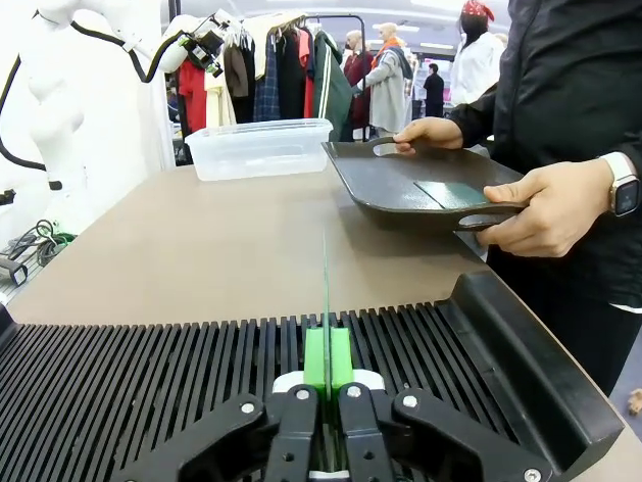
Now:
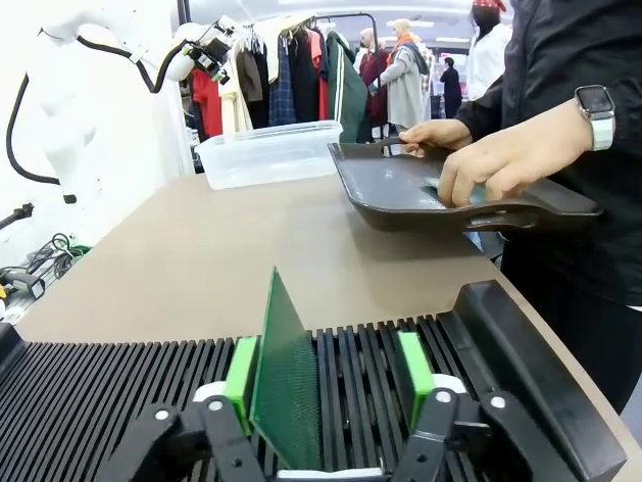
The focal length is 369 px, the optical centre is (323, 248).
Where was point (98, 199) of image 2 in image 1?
[83, 187]
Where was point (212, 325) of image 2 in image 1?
[213, 309]
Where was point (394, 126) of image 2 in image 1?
[375, 128]
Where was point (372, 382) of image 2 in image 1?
[379, 362]
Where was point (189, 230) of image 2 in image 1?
[180, 219]
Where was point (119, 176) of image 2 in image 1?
[101, 166]
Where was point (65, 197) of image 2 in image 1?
[51, 183]
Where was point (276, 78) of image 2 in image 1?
[262, 74]
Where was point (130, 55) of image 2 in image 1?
[123, 43]
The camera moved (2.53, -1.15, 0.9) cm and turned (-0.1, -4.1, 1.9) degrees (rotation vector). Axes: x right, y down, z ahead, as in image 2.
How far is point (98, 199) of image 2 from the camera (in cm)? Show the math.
Match in image 1: (83, 187)
Lens distortion: too large to triangulate
Depth ≈ 87.2 cm
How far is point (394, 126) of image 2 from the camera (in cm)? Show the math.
Match in image 1: (375, 128)
Lens distortion: too large to triangulate
Depth ≈ 319.3 cm
